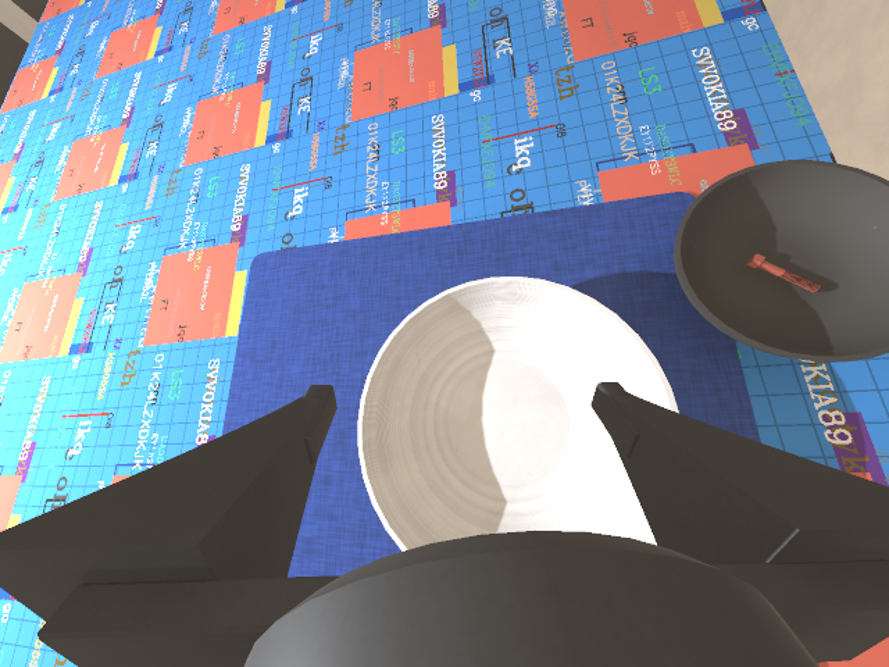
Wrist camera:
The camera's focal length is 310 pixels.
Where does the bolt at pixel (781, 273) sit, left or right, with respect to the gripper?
right
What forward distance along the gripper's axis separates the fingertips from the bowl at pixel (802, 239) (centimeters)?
12.3 centimeters
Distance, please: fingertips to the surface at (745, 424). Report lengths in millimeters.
198 millimeters
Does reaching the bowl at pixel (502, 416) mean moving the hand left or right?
right
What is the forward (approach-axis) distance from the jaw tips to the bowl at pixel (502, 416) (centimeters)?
8.6 centimeters
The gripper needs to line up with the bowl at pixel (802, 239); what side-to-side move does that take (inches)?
right 8.9 inches
